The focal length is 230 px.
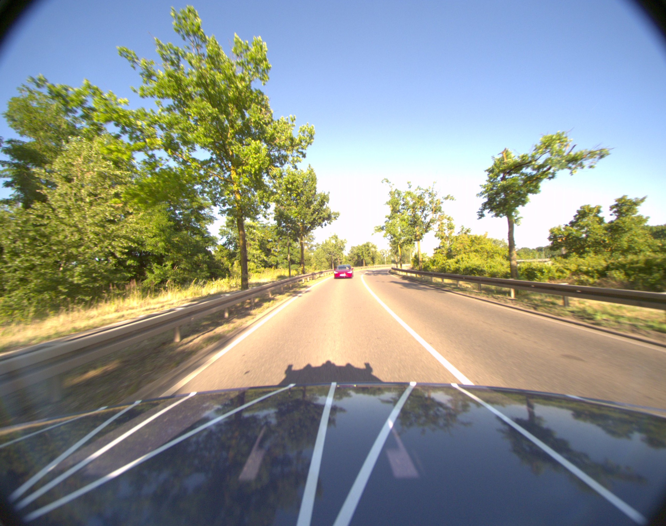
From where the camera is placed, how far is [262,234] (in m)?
40.3

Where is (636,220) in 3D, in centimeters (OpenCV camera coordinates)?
(1728, -258, 1339)

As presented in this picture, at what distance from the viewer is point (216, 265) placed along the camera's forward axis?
1050 inches

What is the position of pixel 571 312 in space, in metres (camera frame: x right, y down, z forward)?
(6.71, 1.32, 6.61)

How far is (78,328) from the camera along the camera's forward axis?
22.6 feet

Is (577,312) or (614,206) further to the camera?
(614,206)

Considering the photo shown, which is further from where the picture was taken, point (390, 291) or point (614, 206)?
point (614, 206)

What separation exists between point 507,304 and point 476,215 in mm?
4028

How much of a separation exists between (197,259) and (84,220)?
7.99 meters

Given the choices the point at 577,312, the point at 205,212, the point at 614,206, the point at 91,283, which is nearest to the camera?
the point at 577,312

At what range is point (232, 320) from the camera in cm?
693

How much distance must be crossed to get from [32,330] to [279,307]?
6.92 meters

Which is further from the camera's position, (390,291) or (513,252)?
(390,291)

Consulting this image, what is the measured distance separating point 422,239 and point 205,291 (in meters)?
17.4

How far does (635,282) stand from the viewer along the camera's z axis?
8.17 m

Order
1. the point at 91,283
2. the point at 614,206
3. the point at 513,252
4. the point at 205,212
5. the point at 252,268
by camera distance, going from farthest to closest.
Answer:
the point at 252,268 > the point at 205,212 > the point at 614,206 > the point at 91,283 > the point at 513,252

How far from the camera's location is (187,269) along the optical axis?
17429mm

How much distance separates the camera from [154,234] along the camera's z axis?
54.5 ft

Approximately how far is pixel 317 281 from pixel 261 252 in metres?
23.2

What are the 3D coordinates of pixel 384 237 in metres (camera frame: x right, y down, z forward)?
(6.63, -3.67, 30.91)

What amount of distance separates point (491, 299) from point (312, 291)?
907 centimetres

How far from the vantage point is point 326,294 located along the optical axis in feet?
41.5

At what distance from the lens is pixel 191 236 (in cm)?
1793
